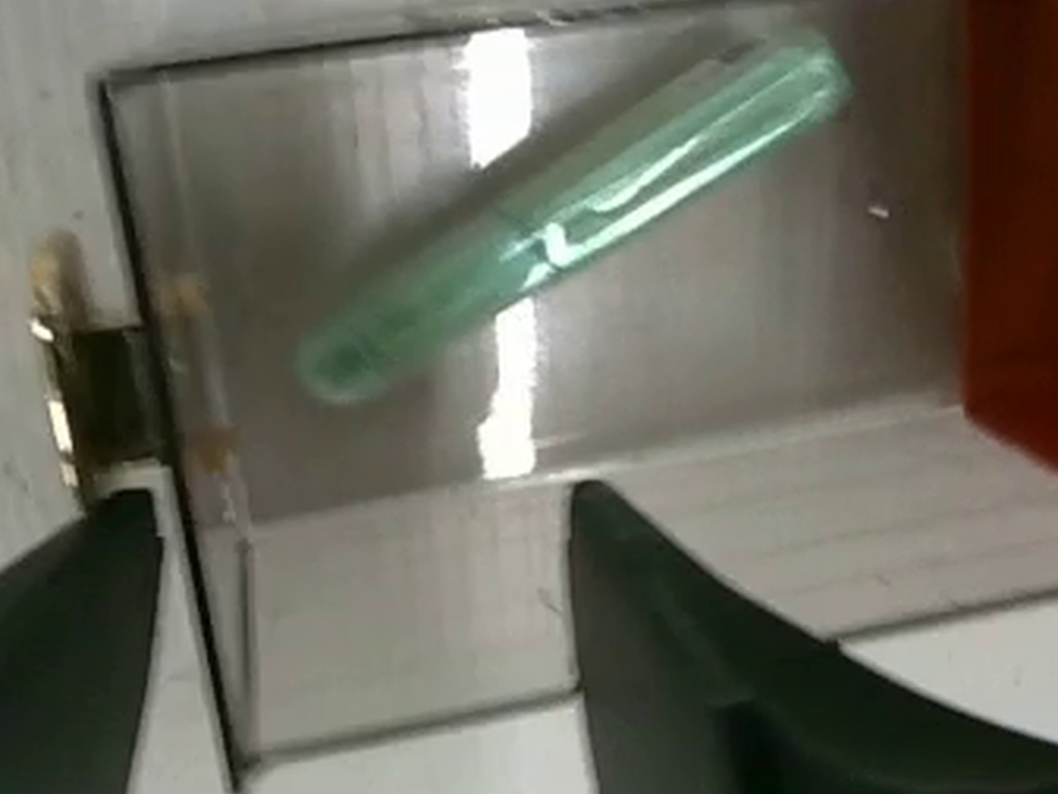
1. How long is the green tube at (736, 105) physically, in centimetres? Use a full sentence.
The maximum extent of the green tube at (736, 105) is roughly 9.7cm.
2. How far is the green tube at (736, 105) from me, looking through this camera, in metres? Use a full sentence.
The green tube at (736, 105) sits 0.194m from the camera.
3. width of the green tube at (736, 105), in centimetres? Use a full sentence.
Edge to edge, the green tube at (736, 105) spans 1.6cm.
